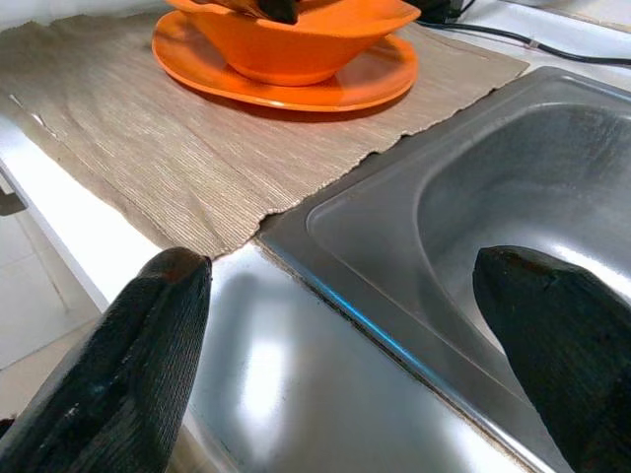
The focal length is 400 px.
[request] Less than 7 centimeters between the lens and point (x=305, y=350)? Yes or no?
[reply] No
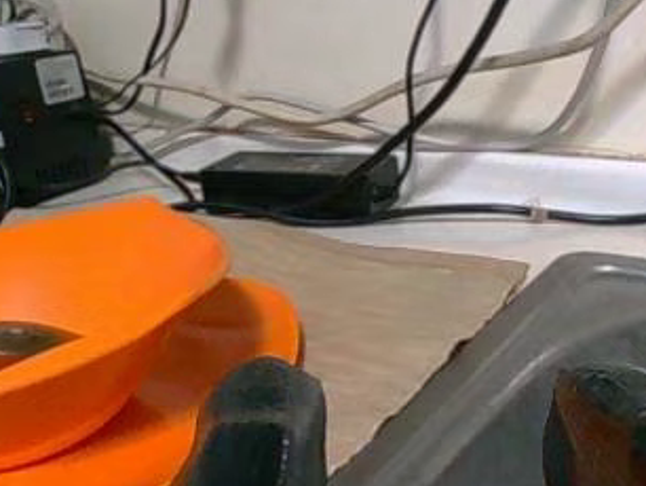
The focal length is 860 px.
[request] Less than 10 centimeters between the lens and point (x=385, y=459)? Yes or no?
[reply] No
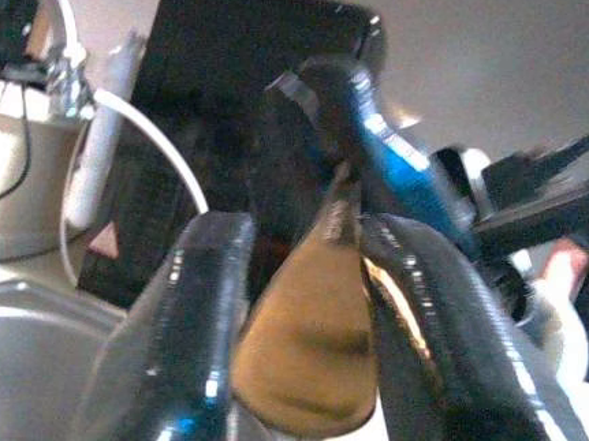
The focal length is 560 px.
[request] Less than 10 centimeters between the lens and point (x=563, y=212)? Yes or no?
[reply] No
